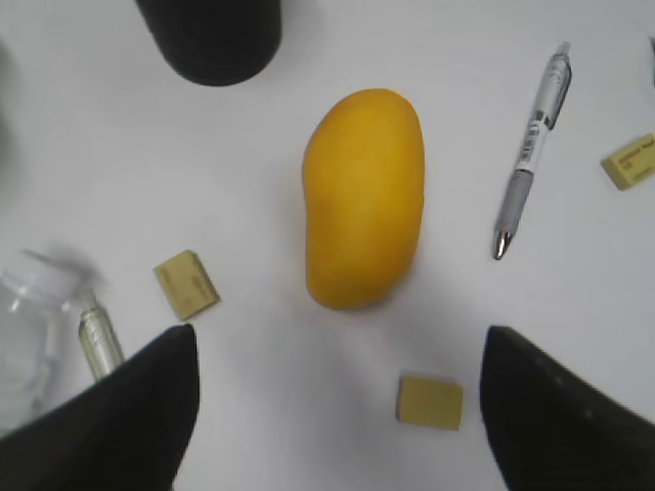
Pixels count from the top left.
<question>How long is the mango in reality? Report lengths in inches. Round it.</question>
<answer>4in</answer>
<question>The mango is how far from the camera? Report lengths in inches. Round it.</question>
<answer>9in</answer>
<question>Is the breadth of the mango smaller than 3.3in?</question>
<answer>Yes</answer>
